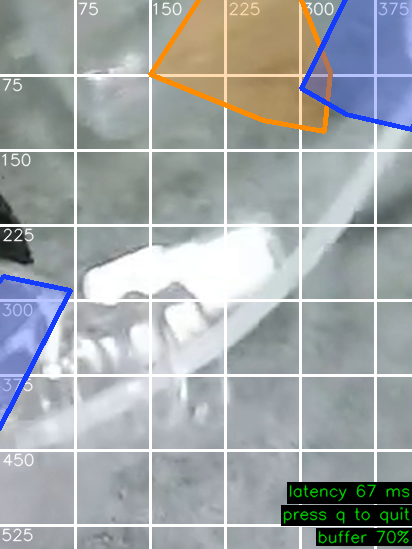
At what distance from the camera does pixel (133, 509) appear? 8.1 inches, roughly.
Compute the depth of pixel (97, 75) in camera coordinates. 8.7 inches from the camera.
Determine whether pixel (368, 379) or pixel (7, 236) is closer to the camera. That would be pixel (7, 236).
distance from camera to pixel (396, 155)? It's roughly 7.7 inches from the lens.
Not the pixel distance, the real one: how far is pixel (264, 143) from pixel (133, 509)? Straight line: 3.4 inches.
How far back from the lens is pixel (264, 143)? Roughly 8.1 inches.
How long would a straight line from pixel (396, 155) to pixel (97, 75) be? Around 2.8 inches.
